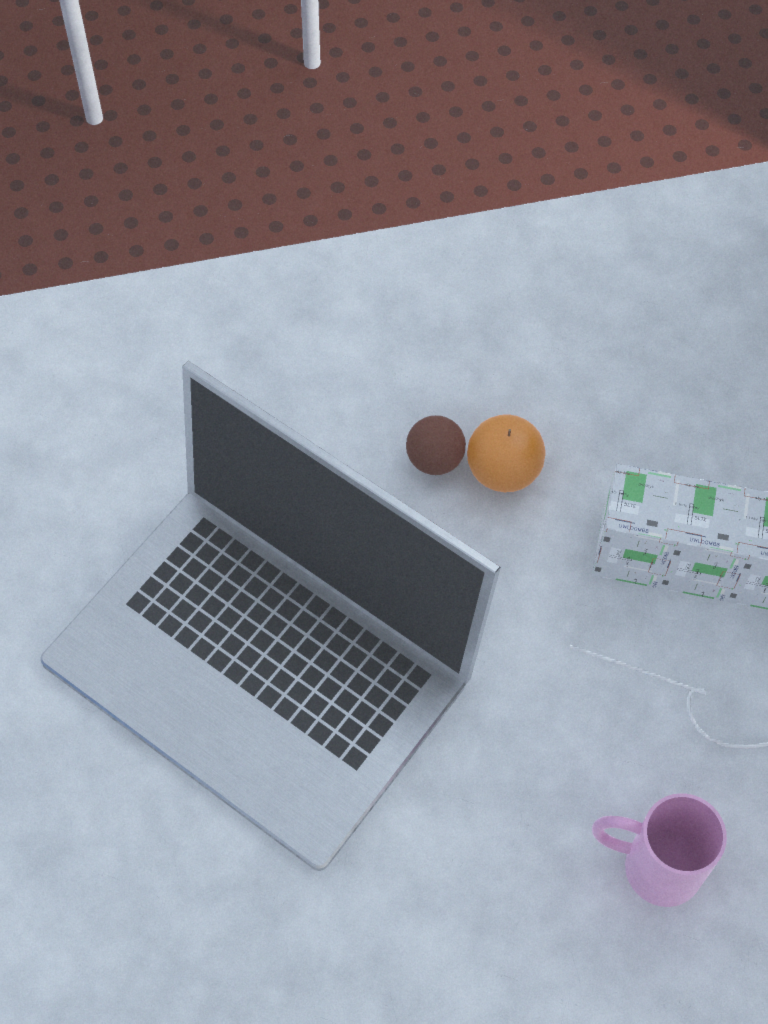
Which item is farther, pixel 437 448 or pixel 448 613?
pixel 437 448

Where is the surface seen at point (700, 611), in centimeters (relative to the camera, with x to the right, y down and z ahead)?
(29.1, 9.1, 151.8)

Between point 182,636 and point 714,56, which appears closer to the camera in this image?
point 182,636

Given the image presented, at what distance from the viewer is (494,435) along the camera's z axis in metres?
1.525

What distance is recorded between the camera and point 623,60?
281.5 centimetres

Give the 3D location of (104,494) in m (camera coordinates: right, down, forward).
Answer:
(-0.265, -0.017, 1.567)

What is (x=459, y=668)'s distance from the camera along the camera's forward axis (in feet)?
4.783

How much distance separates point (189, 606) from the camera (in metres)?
1.501

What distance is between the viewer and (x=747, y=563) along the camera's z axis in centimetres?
144.9

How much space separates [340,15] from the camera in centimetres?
285.5

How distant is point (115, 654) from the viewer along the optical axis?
1.480 m

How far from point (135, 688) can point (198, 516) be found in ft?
0.584

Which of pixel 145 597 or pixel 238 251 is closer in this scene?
pixel 145 597

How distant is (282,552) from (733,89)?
1.626 meters

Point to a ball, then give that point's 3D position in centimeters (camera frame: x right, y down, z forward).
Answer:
(435, 445), at (4.8, -6.2, 153.5)

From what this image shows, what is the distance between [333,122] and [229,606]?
4.742 feet

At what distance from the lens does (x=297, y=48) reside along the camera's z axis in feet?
9.251

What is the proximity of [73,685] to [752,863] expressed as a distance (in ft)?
2.005
